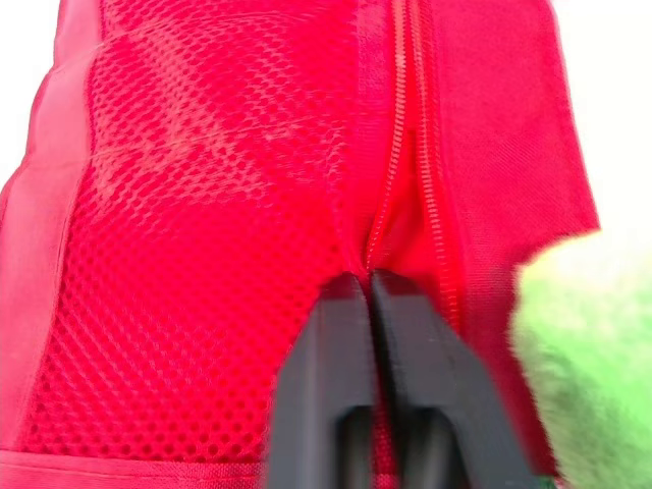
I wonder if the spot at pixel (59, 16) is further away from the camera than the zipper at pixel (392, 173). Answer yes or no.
Yes
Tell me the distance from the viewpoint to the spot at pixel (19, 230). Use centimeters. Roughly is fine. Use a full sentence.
The spot at pixel (19, 230) is at a depth of 13 cm.
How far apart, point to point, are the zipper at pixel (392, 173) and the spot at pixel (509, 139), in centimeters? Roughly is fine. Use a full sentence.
Measured in 3D, the distance from the zipper at pixel (392, 173) to the spot at pixel (509, 139) is 3 cm.
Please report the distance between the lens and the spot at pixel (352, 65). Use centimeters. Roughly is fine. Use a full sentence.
Seen from the camera, the spot at pixel (352, 65) lies at a depth of 11 cm.
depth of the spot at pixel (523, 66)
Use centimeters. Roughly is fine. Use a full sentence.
The distance between the camera and the spot at pixel (523, 66) comes out to 11 cm.
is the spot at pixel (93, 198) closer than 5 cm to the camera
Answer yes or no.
No
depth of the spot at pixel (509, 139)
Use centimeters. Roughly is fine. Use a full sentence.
Seen from the camera, the spot at pixel (509, 139) lies at a depth of 10 cm.
